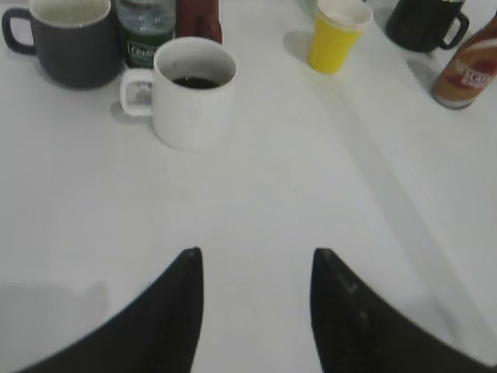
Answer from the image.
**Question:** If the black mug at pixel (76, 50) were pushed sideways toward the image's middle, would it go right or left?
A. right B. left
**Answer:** A.

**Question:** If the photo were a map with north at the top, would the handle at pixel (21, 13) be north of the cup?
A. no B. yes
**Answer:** B.

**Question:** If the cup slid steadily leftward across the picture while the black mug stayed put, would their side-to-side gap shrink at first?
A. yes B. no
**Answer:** A.

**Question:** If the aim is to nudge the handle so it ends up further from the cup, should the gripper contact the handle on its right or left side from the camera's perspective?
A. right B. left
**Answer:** A.

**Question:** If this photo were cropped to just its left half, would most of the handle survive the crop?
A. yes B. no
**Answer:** A.

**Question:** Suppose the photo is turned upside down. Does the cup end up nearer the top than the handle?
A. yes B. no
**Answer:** A.

